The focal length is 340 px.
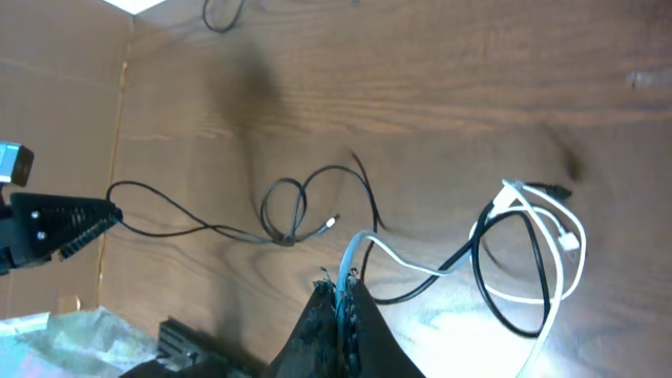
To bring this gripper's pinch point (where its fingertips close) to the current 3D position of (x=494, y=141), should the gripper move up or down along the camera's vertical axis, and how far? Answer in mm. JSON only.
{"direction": "up", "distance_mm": 86}

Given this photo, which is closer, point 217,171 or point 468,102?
point 468,102

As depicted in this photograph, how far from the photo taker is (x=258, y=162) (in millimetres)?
592

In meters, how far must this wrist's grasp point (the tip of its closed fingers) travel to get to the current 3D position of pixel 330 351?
0.033

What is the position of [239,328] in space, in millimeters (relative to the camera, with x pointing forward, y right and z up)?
(588, -161, -244)

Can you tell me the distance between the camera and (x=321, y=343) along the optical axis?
63 millimetres

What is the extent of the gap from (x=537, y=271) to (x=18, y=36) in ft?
3.553

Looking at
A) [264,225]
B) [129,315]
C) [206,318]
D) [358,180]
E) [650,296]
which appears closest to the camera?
[650,296]

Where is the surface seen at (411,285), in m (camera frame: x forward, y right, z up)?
(0.418, 0.096, -0.120)

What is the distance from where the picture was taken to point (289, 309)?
0.527 meters

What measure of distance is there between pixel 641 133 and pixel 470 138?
147 millimetres

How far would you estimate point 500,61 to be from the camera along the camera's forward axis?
37.8 centimetres

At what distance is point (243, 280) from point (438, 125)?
1.349 ft

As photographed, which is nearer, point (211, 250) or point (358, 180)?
point (358, 180)

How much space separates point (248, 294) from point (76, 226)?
0.302 metres

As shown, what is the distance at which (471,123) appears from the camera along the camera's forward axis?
1.282 feet

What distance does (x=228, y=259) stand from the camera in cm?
61.9

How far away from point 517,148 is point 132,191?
0.857 m

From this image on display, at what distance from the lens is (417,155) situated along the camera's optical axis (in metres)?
0.426

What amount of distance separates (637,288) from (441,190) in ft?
0.643

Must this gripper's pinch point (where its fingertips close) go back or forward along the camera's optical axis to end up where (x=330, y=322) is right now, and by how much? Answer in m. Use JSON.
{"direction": "back", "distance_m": 0.024}

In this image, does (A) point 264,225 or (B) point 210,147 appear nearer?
(A) point 264,225

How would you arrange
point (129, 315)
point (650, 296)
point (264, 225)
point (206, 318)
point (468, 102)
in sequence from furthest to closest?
point (129, 315), point (206, 318), point (264, 225), point (468, 102), point (650, 296)

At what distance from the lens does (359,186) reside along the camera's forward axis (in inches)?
18.56

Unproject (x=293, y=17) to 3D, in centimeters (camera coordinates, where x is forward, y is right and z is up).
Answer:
(57.1, -6.6, 28.6)

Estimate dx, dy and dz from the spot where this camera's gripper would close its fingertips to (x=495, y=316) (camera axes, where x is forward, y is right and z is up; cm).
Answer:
(26.6, 17.3, -10.3)

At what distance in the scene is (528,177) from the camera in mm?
353
